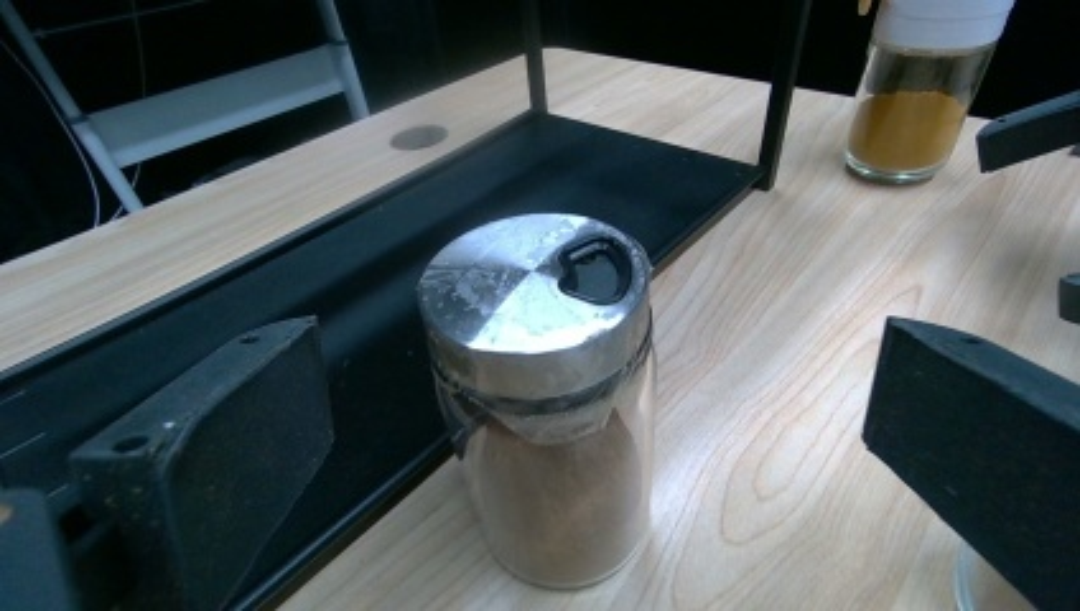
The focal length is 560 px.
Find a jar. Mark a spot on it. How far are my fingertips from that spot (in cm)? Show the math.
Where the fingertips would meet: at (586, 343), depth ~ 11.4 cm
Jar: at (533, 286), depth ~ 10.8 cm
Forward = object depth - fingertip depth = 10.8 - 11.4 = -0.6 cm
Right of the fingertips ~ -1.1 cm
Down from the fingertips ~ -1.1 cm
Straight-line distance = sqrt(forward**2 + right**2 + down**2) = sqrt((-0.6)**2 + (-1.1)**2 + (-1.1)**2) = 1.7 cm
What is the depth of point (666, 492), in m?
0.174
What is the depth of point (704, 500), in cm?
17.1
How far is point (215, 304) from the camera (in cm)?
24.6
